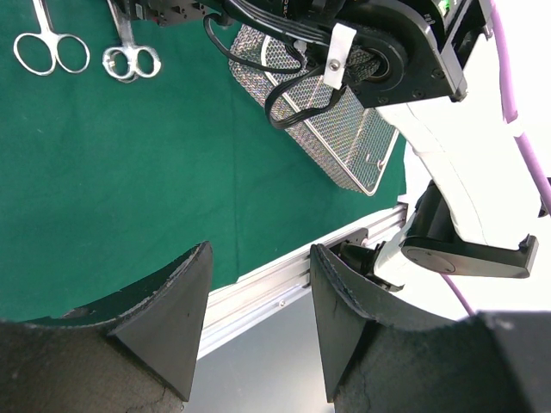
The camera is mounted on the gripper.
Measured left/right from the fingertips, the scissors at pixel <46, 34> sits 182 millimeters left.
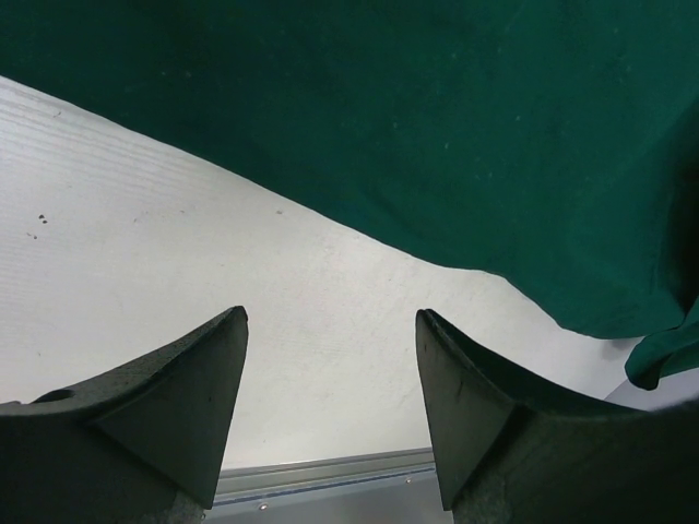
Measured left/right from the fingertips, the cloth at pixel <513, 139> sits 93 millimeters right.
